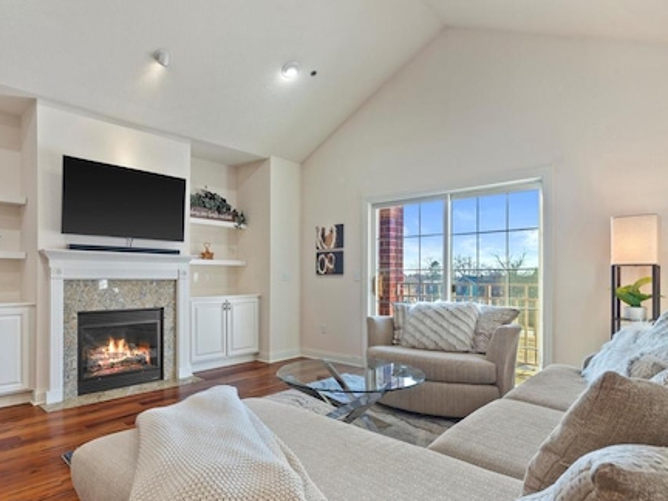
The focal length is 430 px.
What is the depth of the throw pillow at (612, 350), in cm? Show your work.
Edge pixels: (588, 383), (651, 325)
Real span ≈ 45.0 cm
Span in pixels = √((651 − 588)² + (383 − 325)²) = 86 px
Depth = focal length × real span / span in pixels = 430 × 45.0 / 86 = 225.0 cm
